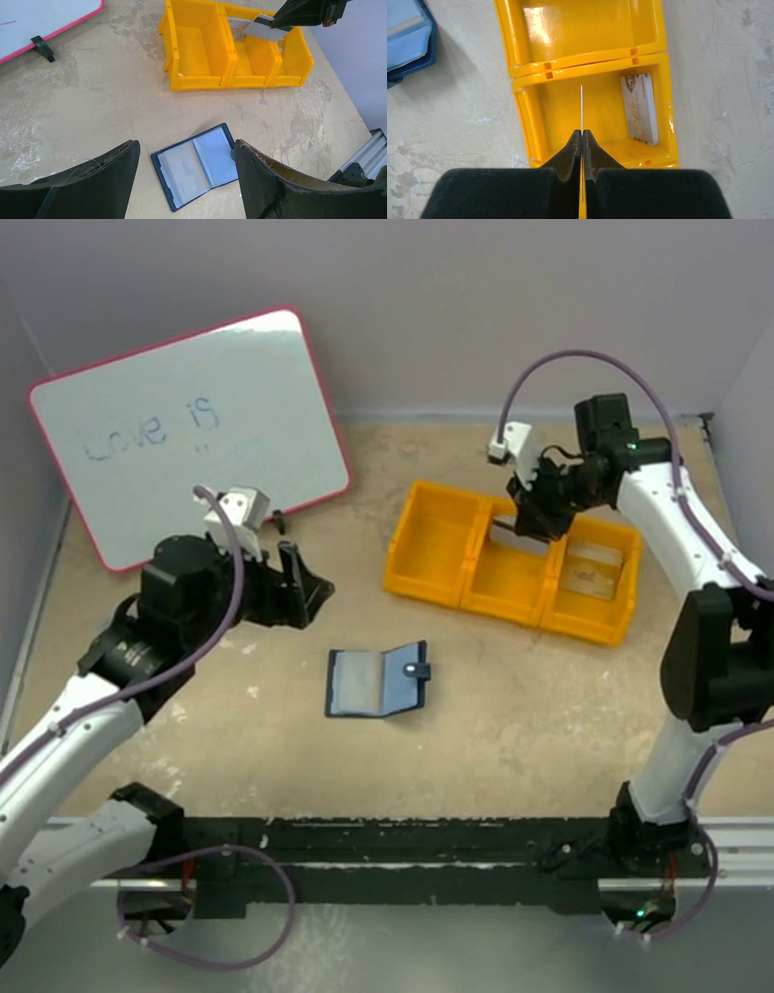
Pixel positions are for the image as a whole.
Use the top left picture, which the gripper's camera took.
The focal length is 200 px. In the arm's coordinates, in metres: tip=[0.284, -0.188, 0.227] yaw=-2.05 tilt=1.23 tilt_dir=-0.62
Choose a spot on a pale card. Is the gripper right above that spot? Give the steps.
Pale card: at (184, 169)
Where the gripper would land: (145, 169)
Offset right in the image ≈ 0.068 m
Offset up in the image ≈ 0.000 m
Image right, in the arm's axes = (cos(yaw), sin(yaw)) = (cos(-2.05), sin(-2.05)) = (-0.461, -0.887)
Image up, in the arm's axes = (-sin(yaw), cos(yaw)) = (0.887, -0.461)
Move = offset right × image right + offset up × image up = 0.068 × (-0.461, -0.887) + 0.000 × (0.887, -0.461) = (-0.031, -0.060) m
New position = tip + move = (0.284, -0.188) + (-0.031, -0.060) = (0.253, -0.248) m
Length of the move = √((-0.031)² + (-0.060)²) = 0.068 m
Lined up (within 0.02 m)? 0.068 ≥ 0.02, so no
